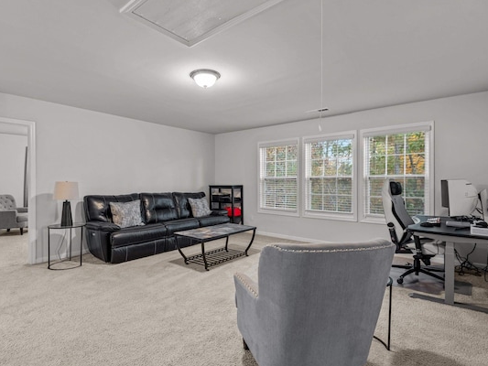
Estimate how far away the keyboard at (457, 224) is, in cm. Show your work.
Edge pixels: (445, 223), (470, 225)
True size ≈ 27.8 cm
Apparent size = √((470 - 445)² + (225 - 223)²) = 25 px
Focal length ≈ 280 px
Depth = focal length · true size / apparent size = 280 · 27.8 / 25 = 311.4 cm
